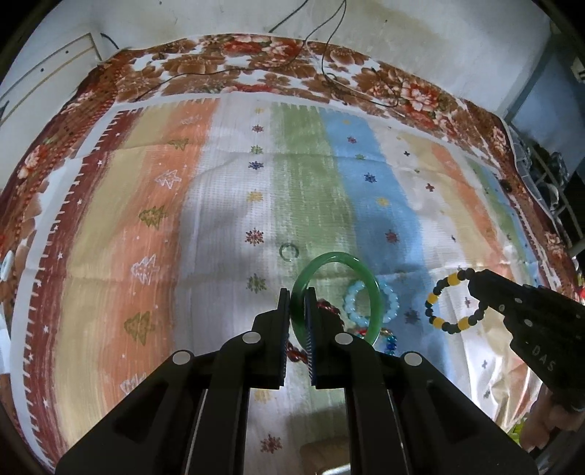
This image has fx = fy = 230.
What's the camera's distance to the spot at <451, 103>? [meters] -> Roughly 0.64 m.
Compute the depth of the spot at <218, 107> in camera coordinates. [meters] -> Roughly 0.39 m.
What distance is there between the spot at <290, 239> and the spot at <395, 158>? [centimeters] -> Roughly 32 cm.
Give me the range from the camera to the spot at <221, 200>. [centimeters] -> Roughly 28 cm.
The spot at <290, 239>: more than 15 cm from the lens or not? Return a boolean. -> True
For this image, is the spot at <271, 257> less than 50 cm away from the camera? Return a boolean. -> True
